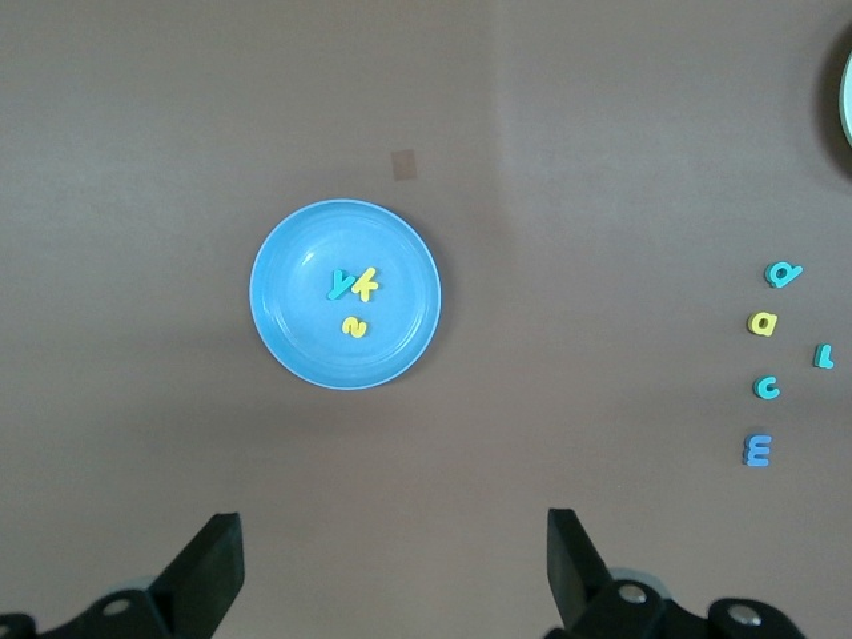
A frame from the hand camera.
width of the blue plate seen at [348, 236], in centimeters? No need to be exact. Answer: Probably around 20 centimeters.
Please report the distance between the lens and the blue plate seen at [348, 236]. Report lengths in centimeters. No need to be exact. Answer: Around 54 centimeters.
